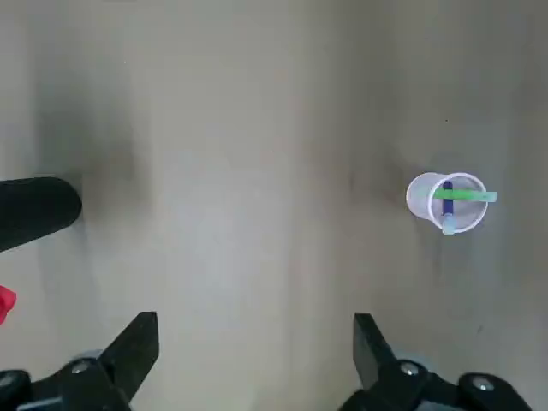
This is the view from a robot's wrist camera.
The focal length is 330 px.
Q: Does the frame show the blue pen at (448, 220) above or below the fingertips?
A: above
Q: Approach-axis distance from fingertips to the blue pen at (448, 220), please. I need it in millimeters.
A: 355
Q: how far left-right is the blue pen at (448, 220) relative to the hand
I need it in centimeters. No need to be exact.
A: right 27
